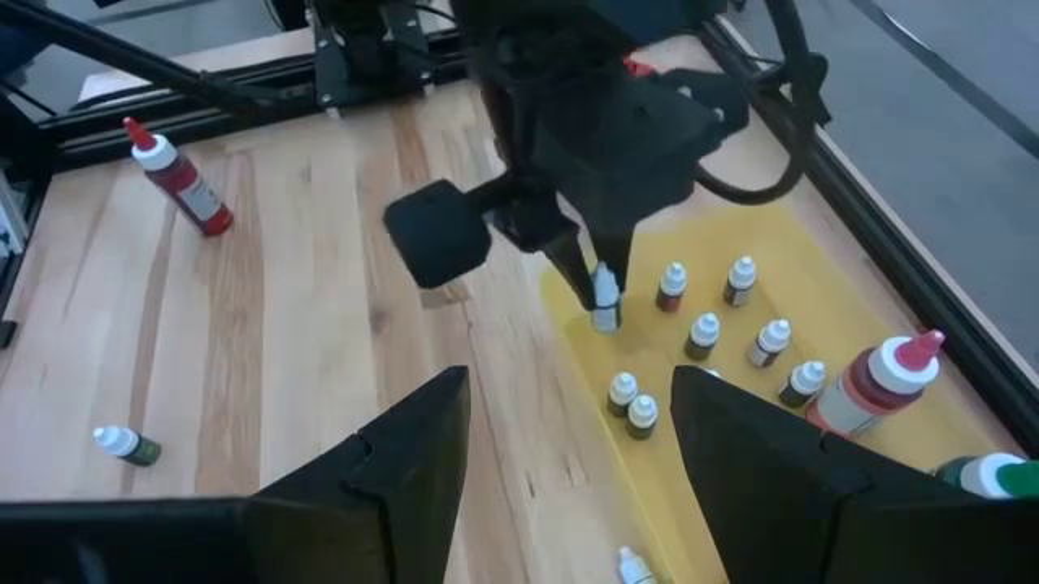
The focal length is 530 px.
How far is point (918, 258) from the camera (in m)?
0.397
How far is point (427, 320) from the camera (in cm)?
42.1
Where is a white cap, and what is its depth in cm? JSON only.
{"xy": [672, 283], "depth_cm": 38.6}
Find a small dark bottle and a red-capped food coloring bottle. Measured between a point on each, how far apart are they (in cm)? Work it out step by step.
Small dark bottle: at (120, 440), depth ≈ 34.6 cm
Red-capped food coloring bottle: at (171, 171), depth ≈ 42.6 cm
Difference across the image ≈ 19.8 cm
Depth difference = 42.6 − 34.6 = 8.0 cm
Total distance = √(difference across the image² + depth difference²) = √(19.8² + 8.0²) = 21.4 cm
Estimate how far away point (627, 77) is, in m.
0.211
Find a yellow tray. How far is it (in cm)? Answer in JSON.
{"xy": [802, 292], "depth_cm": 40.6}
